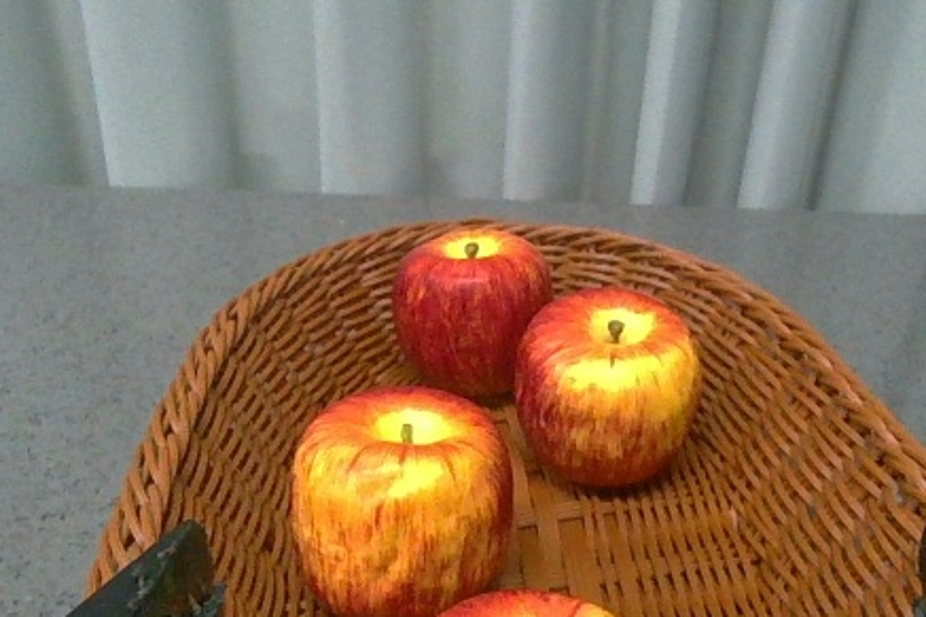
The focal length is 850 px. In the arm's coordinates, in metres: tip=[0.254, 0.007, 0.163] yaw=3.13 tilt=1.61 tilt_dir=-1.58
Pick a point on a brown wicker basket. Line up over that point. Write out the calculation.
Brown wicker basket: pixel (763, 562)
Going straight down, the gripper lands: below the picture
Error right in the picture ≈ 0.097 m
Error up in the picture ≈ 0.146 m
Picture right, in the arm's axes = (cos(yaw), sin(yaw)) = (cos(3.13), sin(3.13)) = (-1.000, 0.012)
Picture up, in the arm's axes = (-sin(yaw), cos(yaw)) = (-0.012, -1.000)
Move = error right * picture right + error up * picture up = 0.097 * (-1.000, 0.012) + 0.146 * (-0.012, -1.000) = (-0.099, -0.145) m
New position = tip + move = (0.254, 0.007) + (-0.099, -0.145) = (0.155, -0.138) m
Distance to move = sqrt((-0.099)^2 + (-0.145)^2) = 0.176 m
Lined up before moving (within 0.02 m)? 0.176 >= 0.02, so no
